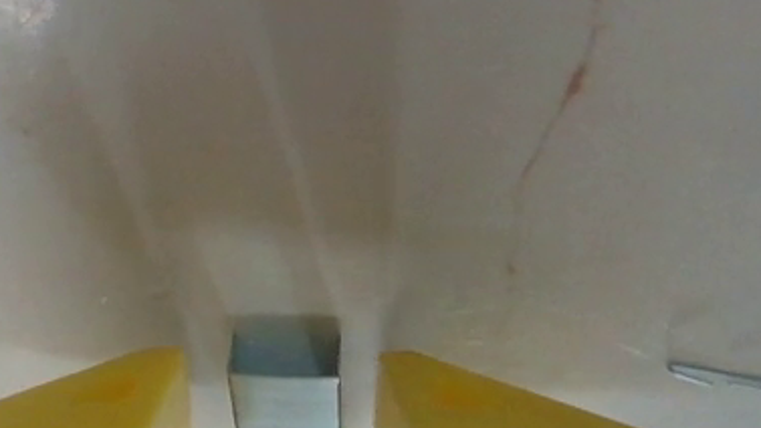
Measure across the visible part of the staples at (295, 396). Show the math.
Real span ≈ 1.3 cm
Opposite edges: (231, 396), (340, 396)
Span in pixels = 340 − 231 = 109 px
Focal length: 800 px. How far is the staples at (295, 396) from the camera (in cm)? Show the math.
Depth = focal length × real span ÷ span in pixels = 800 × 1.3 ÷ 109 = 9.5 cm
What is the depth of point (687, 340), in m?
0.09
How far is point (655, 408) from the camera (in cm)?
9.4
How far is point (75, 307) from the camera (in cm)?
9.0
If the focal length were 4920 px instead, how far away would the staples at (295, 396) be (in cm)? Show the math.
Depth = focal length × real span ÷ span in pixels = 4920 × 1.3 ÷ 109 = 58.7 cm
